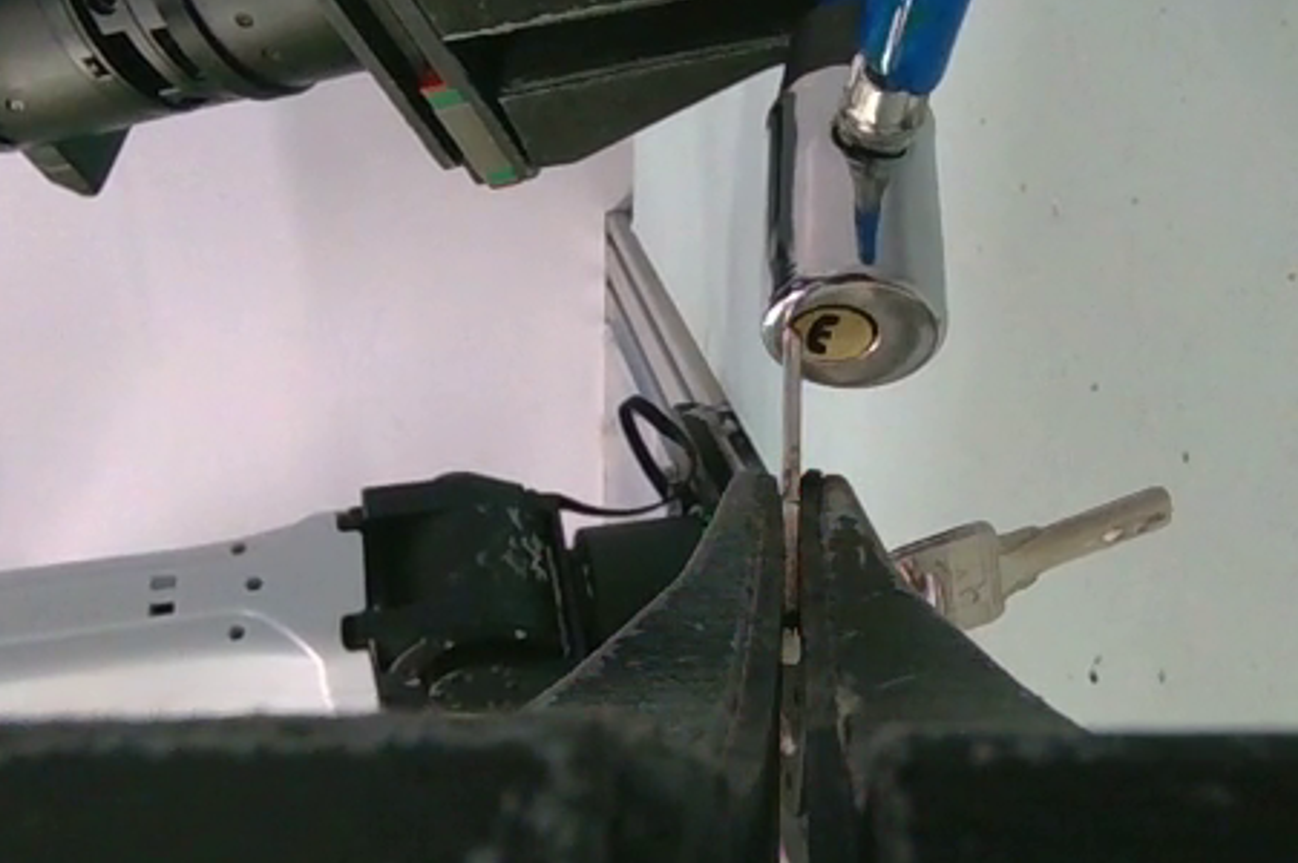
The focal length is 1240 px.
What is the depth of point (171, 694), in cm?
41.1
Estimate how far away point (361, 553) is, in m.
0.44
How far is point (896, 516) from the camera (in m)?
0.36
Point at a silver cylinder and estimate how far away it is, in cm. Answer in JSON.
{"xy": [856, 208], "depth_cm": 15.8}
